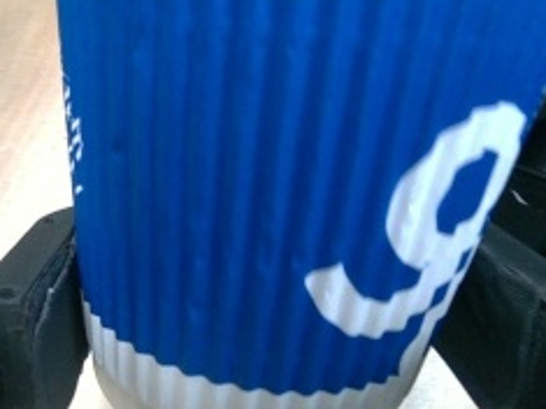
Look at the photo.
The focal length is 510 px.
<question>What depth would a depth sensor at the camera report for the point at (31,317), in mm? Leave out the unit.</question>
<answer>63</answer>
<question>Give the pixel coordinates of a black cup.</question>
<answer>Not found.</answer>
